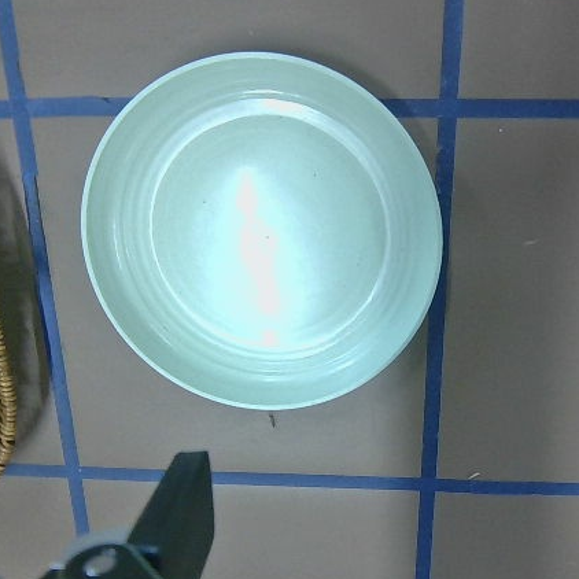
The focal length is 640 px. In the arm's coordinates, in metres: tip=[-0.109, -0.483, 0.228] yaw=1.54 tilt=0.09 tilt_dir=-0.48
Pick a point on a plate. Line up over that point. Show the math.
Plate: at (261, 236)
Where the gripper would land: (400, 271)
Gap right in the image ≈ -0.080 m
Gap up in the image ≈ 0.019 m
Image right, in the arm's axes = (cos(yaw), sin(yaw)) = (cos(1.54), sin(1.54)) = (0.031, 1.000)
Image up, in the arm's axes = (-sin(yaw), cos(yaw)) = (-1.000, 0.031)
Move = gap right * image right + gap up * image up = -0.080 * (0.031, 1.000) + 0.019 * (-1.000, 0.031) = (-0.021, -0.079) m
Goal = tip + move = (-0.109, -0.483) + (-0.021, -0.079) = (-0.130, -0.562) m
Length of the move = sqrt((-0.021)^2 + (-0.079)^2) = 0.082 m
Lined up to begin with (within 0.02 m)? 0.082 >= 0.02, so no
